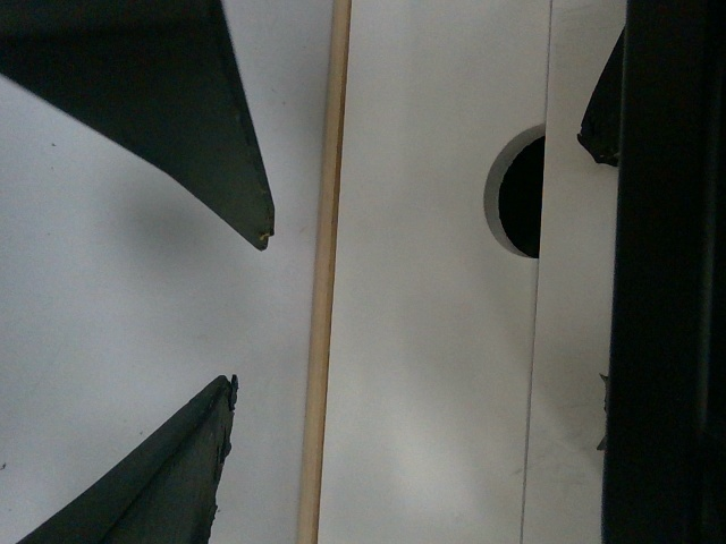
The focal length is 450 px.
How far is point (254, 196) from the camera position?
0.095m

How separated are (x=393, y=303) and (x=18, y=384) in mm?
136

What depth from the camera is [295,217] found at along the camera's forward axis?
0.225 meters

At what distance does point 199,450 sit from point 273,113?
174 mm

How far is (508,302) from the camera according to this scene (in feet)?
0.447

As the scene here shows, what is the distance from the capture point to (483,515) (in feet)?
0.450

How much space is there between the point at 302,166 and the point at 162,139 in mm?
168

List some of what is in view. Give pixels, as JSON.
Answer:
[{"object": "half-round notch", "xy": [516, 193]}, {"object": "black band", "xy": [669, 273]}]

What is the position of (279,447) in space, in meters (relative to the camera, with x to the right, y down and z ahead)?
(-0.041, 0.083, 0.220)

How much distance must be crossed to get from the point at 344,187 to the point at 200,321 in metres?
0.089

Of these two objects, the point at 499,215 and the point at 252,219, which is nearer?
the point at 252,219

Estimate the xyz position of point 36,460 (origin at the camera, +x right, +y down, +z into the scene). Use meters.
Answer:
(-0.115, 0.065, 0.157)

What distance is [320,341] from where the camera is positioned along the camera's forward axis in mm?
219

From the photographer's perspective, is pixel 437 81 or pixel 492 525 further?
pixel 437 81

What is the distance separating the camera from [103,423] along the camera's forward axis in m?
0.170

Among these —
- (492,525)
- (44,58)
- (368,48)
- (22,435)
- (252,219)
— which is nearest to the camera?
(44,58)

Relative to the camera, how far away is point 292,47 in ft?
0.730

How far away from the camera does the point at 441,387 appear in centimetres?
15.6
